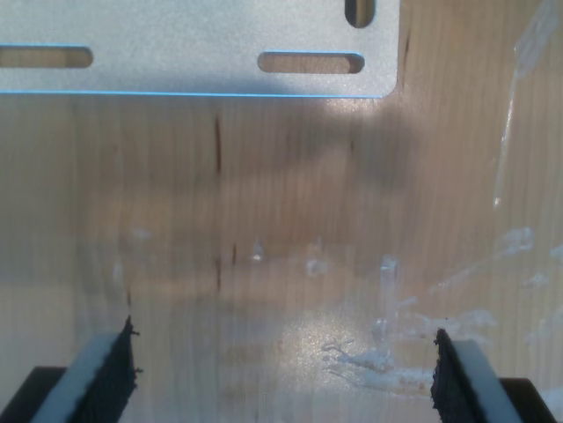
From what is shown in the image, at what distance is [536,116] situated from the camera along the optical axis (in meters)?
0.17

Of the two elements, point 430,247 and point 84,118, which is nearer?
point 84,118

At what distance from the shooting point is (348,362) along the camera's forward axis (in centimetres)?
18.1

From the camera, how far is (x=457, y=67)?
165 mm

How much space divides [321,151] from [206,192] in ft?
0.12

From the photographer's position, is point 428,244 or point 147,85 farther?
point 428,244

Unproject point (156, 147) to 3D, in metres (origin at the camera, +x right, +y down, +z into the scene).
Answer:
(-0.039, -0.018, 0.158)

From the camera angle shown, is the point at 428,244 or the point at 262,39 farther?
the point at 428,244

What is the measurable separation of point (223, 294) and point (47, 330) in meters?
0.05

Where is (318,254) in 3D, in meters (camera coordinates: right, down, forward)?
(0.010, 0.014, 0.172)

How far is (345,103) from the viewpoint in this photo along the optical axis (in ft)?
0.54

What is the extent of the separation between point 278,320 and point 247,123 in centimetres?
6.4

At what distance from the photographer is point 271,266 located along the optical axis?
0.17 metres

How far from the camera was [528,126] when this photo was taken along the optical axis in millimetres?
173

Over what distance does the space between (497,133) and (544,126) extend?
1.6cm

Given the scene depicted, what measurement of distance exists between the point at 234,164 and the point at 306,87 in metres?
0.03

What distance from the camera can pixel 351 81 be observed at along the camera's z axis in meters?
0.16

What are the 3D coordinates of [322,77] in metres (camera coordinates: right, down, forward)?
(0.010, -0.039, 0.157)

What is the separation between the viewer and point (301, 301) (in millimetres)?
174

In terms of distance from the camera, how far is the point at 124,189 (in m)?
0.16
